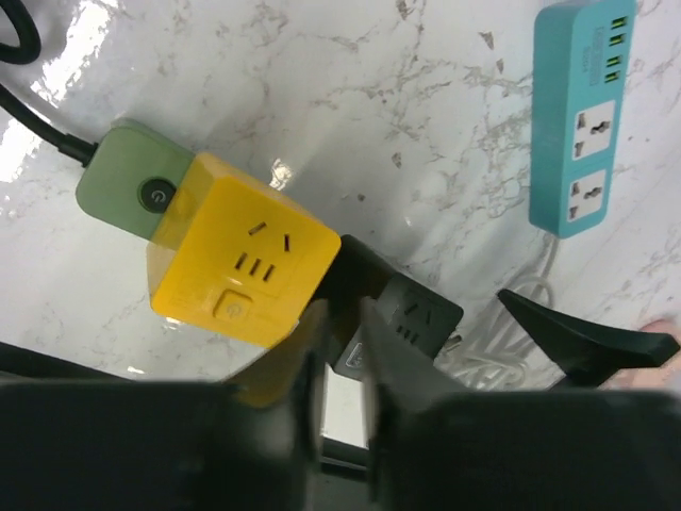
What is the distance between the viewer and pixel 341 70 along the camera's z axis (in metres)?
0.232

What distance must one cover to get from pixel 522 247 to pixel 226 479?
34.0 cm

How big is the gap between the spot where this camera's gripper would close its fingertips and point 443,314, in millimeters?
91

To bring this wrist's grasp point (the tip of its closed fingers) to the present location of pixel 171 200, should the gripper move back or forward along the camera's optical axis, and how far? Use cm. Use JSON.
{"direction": "forward", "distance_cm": 5.4}

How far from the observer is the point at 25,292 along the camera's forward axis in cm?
22.2

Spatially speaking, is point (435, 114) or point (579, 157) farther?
point (579, 157)

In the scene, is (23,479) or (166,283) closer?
(23,479)

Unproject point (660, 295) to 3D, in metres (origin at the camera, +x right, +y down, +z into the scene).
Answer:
(0.358, 0.044, 0.471)

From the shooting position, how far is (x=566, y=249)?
37.4cm

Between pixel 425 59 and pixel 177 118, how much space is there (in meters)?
0.146

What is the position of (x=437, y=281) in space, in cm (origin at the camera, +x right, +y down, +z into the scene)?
(7.2, 1.9, 33.1)

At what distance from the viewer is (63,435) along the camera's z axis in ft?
0.106

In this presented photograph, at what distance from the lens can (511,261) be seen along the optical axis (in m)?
0.353

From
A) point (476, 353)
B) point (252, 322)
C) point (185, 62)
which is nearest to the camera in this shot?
point (252, 322)

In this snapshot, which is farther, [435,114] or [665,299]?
[665,299]

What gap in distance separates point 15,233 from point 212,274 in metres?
0.127

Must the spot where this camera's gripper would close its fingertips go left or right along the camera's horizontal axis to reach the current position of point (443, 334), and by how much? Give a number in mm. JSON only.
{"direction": "right", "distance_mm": 54}

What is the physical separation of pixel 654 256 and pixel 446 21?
353 mm

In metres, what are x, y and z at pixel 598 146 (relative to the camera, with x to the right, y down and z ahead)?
(0.176, -0.077, 0.289)

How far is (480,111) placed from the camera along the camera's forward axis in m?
0.277

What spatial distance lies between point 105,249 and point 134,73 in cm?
9.4

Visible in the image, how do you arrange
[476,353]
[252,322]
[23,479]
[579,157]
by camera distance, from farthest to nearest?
[476,353], [579,157], [252,322], [23,479]

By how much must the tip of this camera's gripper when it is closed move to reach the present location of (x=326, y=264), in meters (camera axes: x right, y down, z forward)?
(-0.007, -0.015, 0.028)

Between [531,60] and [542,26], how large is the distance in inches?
0.83

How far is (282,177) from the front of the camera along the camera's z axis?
24.7 cm

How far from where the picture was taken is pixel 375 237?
0.290 meters

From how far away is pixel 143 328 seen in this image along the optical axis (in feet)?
0.842
